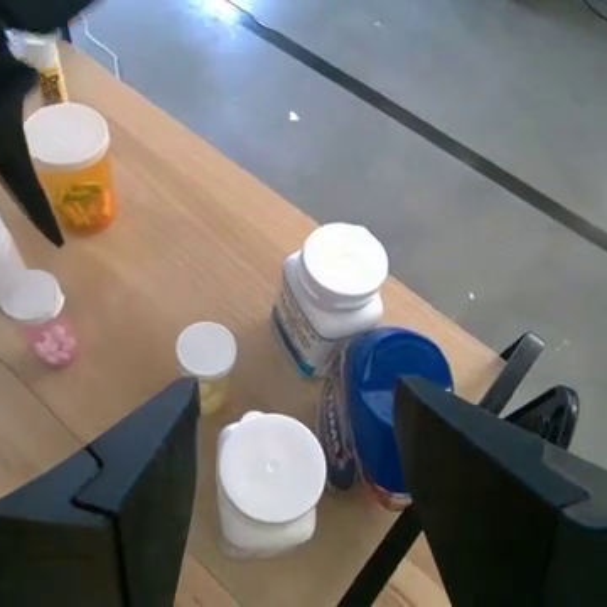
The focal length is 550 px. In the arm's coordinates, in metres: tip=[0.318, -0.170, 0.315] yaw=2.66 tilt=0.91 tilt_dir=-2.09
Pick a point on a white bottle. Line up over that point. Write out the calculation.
White bottle: at (268, 483)
Where the gripper would land: (268, 498)
Offset right in the picture ≈ 0.000 m
Offset up in the picture ≈ 0.006 m
Picture right, in the arm's axes = (cos(yaw), sin(yaw)) = (cos(2.66), sin(2.66)) = (-0.886, 0.463)
Picture up, in the arm's axes = (-sin(yaw), cos(yaw)) = (-0.463, -0.886)
Move = offset right * picture right + offset up * picture up = 0.000 * (-0.886, 0.463) + 0.006 * (-0.463, -0.886) = (-0.003, -0.005) m
New position = tip + move = (0.318, -0.170) + (-0.003, -0.005) = (0.315, -0.175) m
Length of the move = sqrt((-0.003)^2 + (-0.005)^2) = 0.006 m
Already lined up (within 0.02 m)? 0.006 < 0.02, so yes
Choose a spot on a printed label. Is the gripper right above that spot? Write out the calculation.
Printed label: at (300, 333)
Where the gripper would land: (268, 498)
Offset right in the picture ≈ 0.020 m
Offset up in the picture ≈ 0.088 m
Picture right, in the arm's axes = (cos(yaw), sin(yaw)) = (cos(2.66), sin(2.66)) = (-0.886, 0.463)
Picture up, in the arm's axes = (-sin(yaw), cos(yaw)) = (-0.463, -0.886)
Move = offset right * picture right + offset up * picture up = 0.020 * (-0.886, 0.463) + 0.088 * (-0.463, -0.886) = (-0.058, -0.069) m
New position = tip + move = (0.318, -0.170) + (-0.058, -0.069) = (0.260, -0.239) m
Length of the move = sqrt((-0.058)^2 + (-0.069)^2) = 0.090 m
Lined up (within 0.02 m)? 0.090 >= 0.02, so no
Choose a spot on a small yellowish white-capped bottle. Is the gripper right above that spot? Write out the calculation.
Small yellowish white-capped bottle: at (206, 358)
Where the gripper would land: (268, 498)
Offset right in the picture ≈ -0.024 m
Offset up in the picture ≈ 0.064 m
Picture right, in the arm's axes = (cos(yaw), sin(yaw)) = (cos(2.66), sin(2.66)) = (-0.886, 0.463)
Picture up, in the arm's axes = (-sin(yaw), cos(yaw)) = (-0.463, -0.886)
Move = offset right * picture right + offset up * picture up = -0.024 * (-0.886, 0.463) + 0.064 * (-0.463, -0.886) = (-0.008, -0.068) m
New position = tip + move = (0.318, -0.170) + (-0.008, -0.068) = (0.310, -0.238) m
Length of the move = sqrt((-0.008)^2 + (-0.068)^2) = 0.068 m
Lined up (within 0.02 m)? 0.068 >= 0.02, so no
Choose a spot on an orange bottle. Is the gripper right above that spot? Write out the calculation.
Orange bottle: at (69, 164)
Where the gripper would land: (268, 498)
Offset right in the picture ≈ -0.100 m
Offset up in the picture ≈ 0.168 m
Picture right, in the arm's axes = (cos(yaw), sin(yaw)) = (cos(2.66), sin(2.66)) = (-0.886, 0.463)
Picture up, in the arm's axes = (-sin(yaw), cos(yaw)) = (-0.463, -0.886)
Move = offset right * picture right + offset up * picture up = -0.100 * (-0.886, 0.463) + 0.168 * (-0.463, -0.886) = (0.011, -0.195) m
New position = tip + move = (0.318, -0.170) + (0.011, -0.195) = (0.329, -0.365) m
Length of the move = sqrt(0.011^2 + (-0.195)^2) = 0.195 m
Lined up (within 0.02 m)? 0.195 >= 0.02, so no
